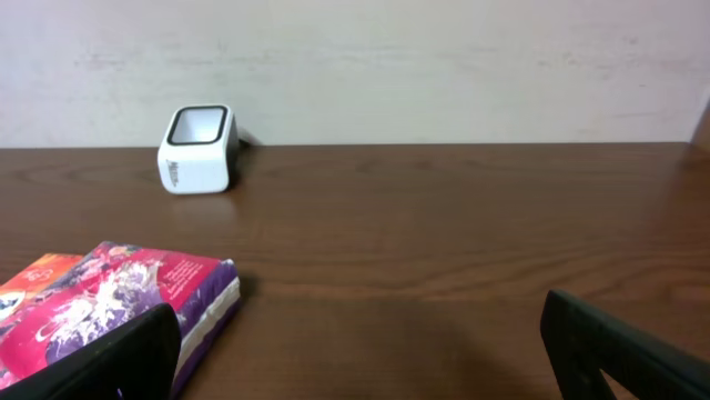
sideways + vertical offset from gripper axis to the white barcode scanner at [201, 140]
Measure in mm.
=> 201 millimetres left, 56 millimetres down.
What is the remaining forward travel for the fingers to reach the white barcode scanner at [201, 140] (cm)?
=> 39 centimetres.
